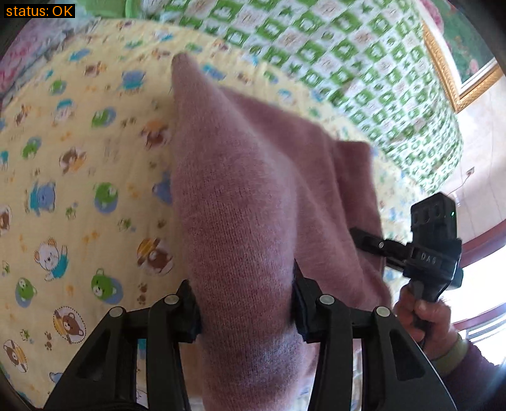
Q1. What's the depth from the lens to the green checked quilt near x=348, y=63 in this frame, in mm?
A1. 244 mm

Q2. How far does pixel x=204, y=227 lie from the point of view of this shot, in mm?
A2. 88 mm

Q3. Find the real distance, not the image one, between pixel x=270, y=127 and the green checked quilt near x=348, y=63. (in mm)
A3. 264 mm

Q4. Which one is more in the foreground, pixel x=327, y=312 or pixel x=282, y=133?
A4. pixel x=327, y=312

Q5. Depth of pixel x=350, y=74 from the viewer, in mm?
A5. 265 mm

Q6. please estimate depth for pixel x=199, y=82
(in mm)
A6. 115 mm

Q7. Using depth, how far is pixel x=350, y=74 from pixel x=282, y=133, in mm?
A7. 265 mm

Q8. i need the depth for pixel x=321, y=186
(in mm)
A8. 173 mm

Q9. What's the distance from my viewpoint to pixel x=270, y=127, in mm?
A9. 166 mm

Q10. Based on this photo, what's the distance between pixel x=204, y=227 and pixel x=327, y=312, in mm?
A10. 66 mm

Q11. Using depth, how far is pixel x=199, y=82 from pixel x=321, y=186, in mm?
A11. 137 mm

